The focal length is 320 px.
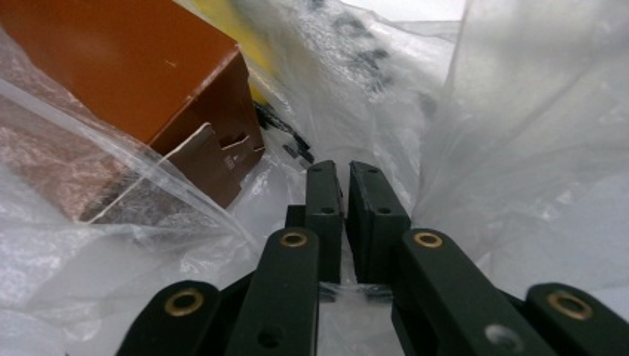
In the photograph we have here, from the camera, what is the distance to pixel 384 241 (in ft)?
0.25

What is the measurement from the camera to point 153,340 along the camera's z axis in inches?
1.92
